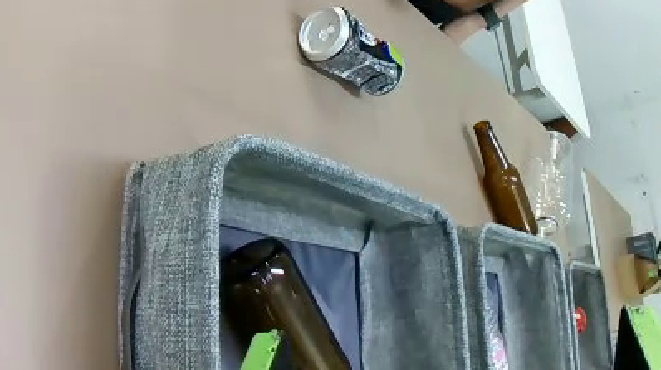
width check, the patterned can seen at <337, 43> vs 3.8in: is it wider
nope
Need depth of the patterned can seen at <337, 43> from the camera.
The camera is 19.7in from the patterned can seen at <337, 43>.
